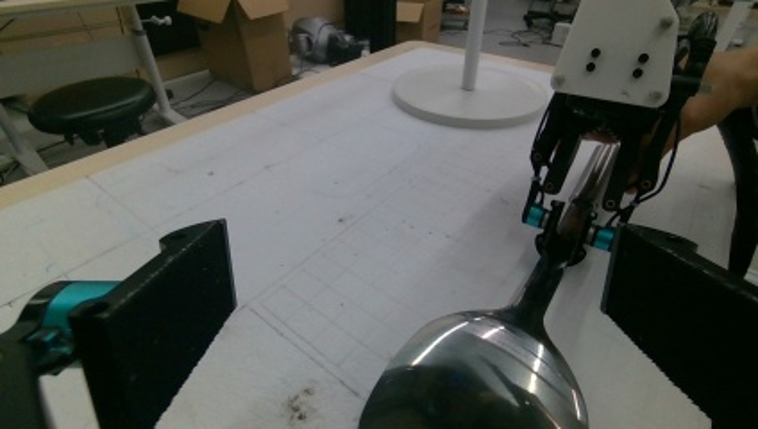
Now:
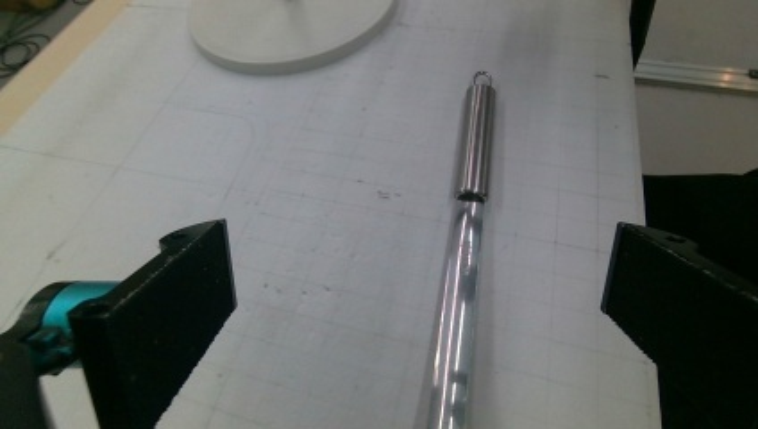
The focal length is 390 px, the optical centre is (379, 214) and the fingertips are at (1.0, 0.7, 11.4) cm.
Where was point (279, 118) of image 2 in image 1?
[438, 146]
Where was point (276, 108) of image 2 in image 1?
[438, 140]
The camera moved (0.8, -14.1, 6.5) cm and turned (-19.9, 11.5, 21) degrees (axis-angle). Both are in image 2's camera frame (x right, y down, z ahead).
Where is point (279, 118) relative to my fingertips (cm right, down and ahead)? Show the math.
In image 1: (438, 146)
Lens distortion: small
With the camera's turn undone = (438, 146) rotated by (19.9, -11.5, -21) degrees = (304, -11)
Parallax in y = -11 − 118 = -129 px
Pixels from centre = -11 − 214 = -225 px
Depth = (focal length × move down − pixels from centre × move ahead) ÷ parallax = (390 × (-14.1) − (-225) × 6.5) ÷ (-129) = (-5499 − (-1462.5)) ÷ (-129) = -4036.5 ÷ (-129) = 31.3 cm
Right of the camera = (x − centre x) × depth ÷ focal length = (279 − 379) × 31.3 ÷ 390 = -8.0 cm
Down from the camera = (y − centre y) × depth ÷ focal length = (118 − 214) × 31.3 ÷ 390 = -7.7 cm
Offset = (right, down, depth) − fingertips = (-8.0, -7.7, 31.3) − (1.0, 0.7, 11.4) = (-9.0, -8.4, 19.9) cm
Between the fingers? no
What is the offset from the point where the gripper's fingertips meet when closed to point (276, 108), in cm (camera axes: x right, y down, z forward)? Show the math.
In image 1: (438, 140)
Lens distortion: small
With the camera's turn undone = (438, 140) rotated by (19.9, -11.5, -21) degrees = (301, -18)
Parallax in y = -18 − 108 = -126 px
Pixels from centre = -18 − 214 = -232 px
Depth = (focal length × move down − pixels from centre × move ahead) ÷ parallax = (390 × (-14.1) − (-232) × 6.5) ÷ (-126) = (-5499 − (-1508)) ÷ (-126) = -3991 ÷ (-126) = 31.7 cm
Right of the camera = (x − centre x) × depth ÷ focal length = (276 − 379) × 31.7 ÷ 390 = -8.4 cm
Down from the camera = (y − centre y) × depth ÷ focal length = (108 − 214) × 31.7 ÷ 390 = -8.6 cm
Offset = (right, down, depth) − fingertips = (-8.4, -8.6, 31.7) − (1.0, 0.7, 11.4) = (-9.4, -9.3, 20.3) cm
Between the fingers? no
